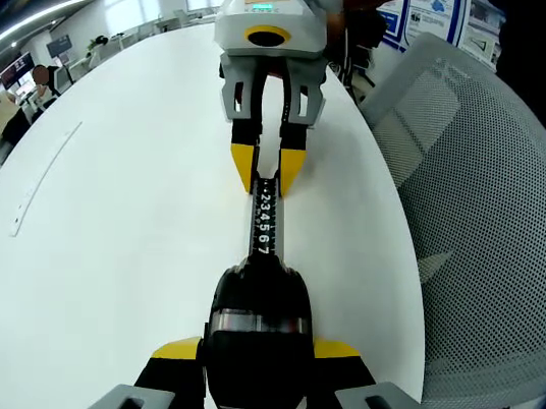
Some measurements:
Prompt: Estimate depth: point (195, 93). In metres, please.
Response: 0.351 metres

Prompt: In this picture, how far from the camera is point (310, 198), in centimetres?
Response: 20.8 centimetres

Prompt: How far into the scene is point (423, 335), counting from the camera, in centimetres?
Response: 13.0 centimetres

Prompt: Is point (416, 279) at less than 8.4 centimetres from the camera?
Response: no

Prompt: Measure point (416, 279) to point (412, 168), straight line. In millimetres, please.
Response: 162 millimetres

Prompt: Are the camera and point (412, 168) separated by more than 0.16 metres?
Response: yes

